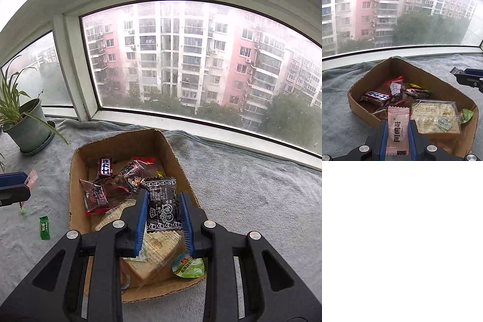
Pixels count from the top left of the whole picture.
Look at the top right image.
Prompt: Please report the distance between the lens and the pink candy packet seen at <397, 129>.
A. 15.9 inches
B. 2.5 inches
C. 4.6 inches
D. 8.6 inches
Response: C

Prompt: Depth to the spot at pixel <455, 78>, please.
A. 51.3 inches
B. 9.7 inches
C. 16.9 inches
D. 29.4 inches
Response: C

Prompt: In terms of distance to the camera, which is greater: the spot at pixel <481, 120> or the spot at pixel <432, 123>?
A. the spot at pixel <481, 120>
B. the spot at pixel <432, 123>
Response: A

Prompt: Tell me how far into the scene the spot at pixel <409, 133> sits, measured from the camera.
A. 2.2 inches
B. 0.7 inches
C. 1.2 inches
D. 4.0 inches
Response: D

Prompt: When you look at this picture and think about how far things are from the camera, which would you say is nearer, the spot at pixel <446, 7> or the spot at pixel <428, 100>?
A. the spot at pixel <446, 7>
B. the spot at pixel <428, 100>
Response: B

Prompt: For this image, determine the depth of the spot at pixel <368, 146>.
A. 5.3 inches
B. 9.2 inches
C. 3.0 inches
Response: C

